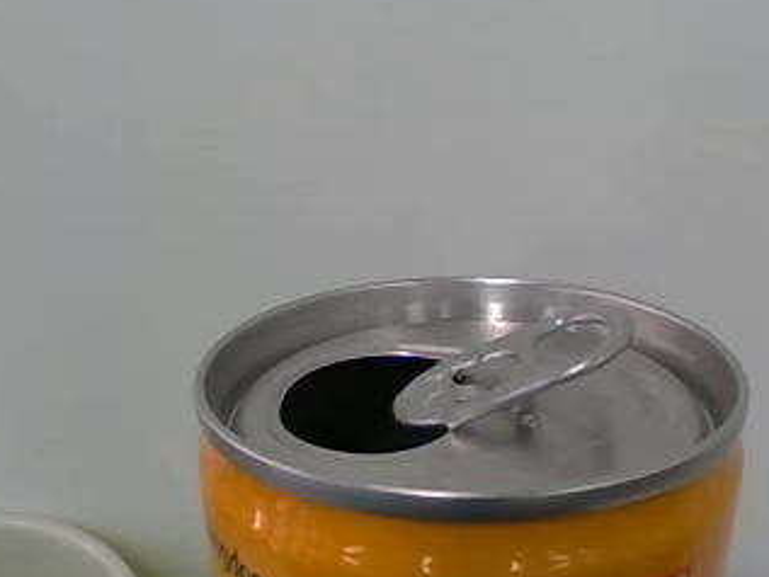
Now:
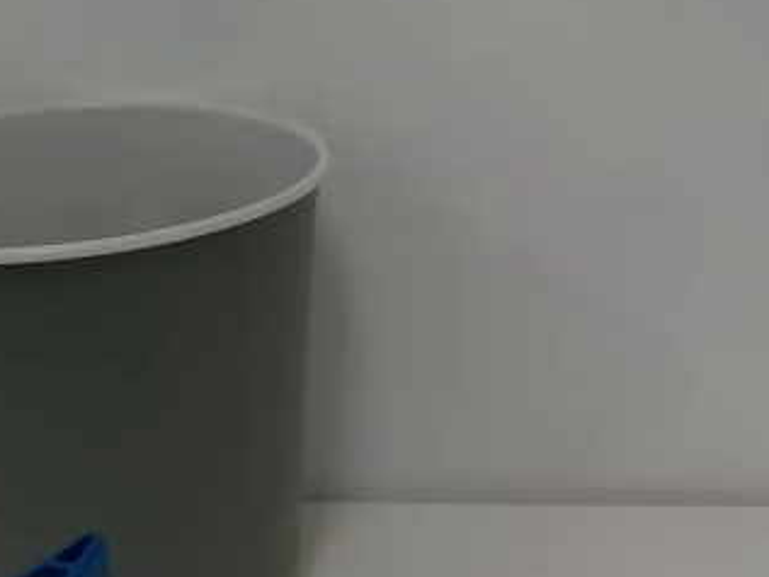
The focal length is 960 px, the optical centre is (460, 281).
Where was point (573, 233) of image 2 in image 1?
out of view
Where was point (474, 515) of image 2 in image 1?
out of view
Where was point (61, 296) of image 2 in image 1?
out of view
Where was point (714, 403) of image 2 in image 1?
out of view
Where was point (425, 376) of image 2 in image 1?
out of view
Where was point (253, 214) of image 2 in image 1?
out of view
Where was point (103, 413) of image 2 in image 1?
out of view
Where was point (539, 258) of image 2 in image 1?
out of view
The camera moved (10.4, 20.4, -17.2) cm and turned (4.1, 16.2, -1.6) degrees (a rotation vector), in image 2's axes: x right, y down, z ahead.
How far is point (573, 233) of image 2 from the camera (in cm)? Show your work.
Match in image 1: out of view, so can't triangulate
Depth by eye: about 49.9 cm
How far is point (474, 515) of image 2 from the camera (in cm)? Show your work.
Match in image 1: out of view, so can't triangulate
Depth by eye: about 54.5 cm
